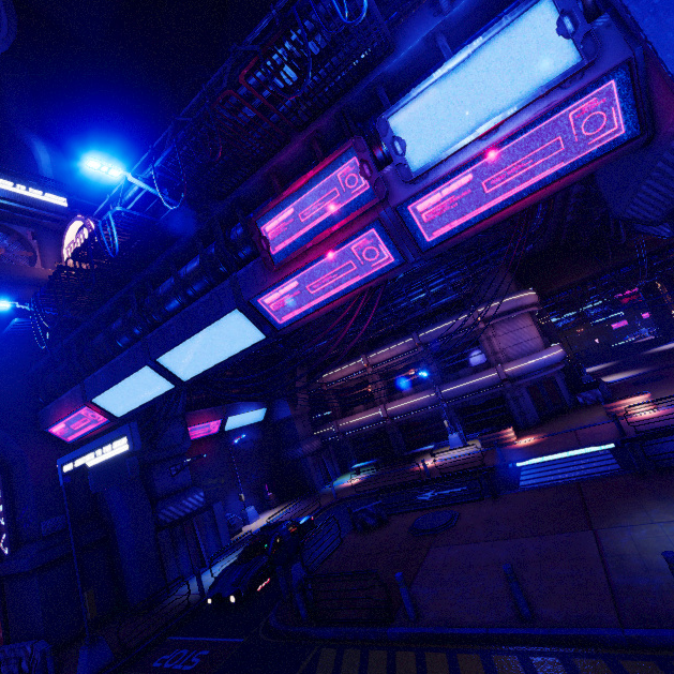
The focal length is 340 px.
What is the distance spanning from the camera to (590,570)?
26.6ft

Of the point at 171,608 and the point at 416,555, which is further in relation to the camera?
the point at 171,608

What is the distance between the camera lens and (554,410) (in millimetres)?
24931

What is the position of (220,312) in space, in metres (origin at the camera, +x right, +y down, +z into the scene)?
(-3.64, -0.77, 10.72)

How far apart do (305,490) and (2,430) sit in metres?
19.7

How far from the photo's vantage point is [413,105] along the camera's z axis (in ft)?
23.5

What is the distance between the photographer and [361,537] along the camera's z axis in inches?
593

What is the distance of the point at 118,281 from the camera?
43.8 ft

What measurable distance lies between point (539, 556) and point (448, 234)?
354 inches

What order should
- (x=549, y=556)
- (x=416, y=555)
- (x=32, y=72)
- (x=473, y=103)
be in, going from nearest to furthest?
(x=473, y=103) → (x=549, y=556) → (x=416, y=555) → (x=32, y=72)

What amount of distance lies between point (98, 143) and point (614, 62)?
53.6 meters

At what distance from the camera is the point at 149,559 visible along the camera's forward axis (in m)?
16.4

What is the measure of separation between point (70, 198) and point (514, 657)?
32853 mm

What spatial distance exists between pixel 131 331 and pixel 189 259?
381 cm

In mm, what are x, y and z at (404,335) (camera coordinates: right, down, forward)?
(5769, -95, 29237)

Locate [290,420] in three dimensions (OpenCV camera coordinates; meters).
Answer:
(-4.05, 7.35, 30.20)

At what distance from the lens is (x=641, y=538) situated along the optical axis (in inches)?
339

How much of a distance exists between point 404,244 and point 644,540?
9.44 meters

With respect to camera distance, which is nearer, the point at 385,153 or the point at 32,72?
the point at 385,153

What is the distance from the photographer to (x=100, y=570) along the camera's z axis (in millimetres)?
16701

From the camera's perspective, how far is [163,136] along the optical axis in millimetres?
19702

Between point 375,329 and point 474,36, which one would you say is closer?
point 474,36

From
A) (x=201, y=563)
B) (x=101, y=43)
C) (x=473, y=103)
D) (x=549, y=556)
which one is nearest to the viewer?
(x=473, y=103)
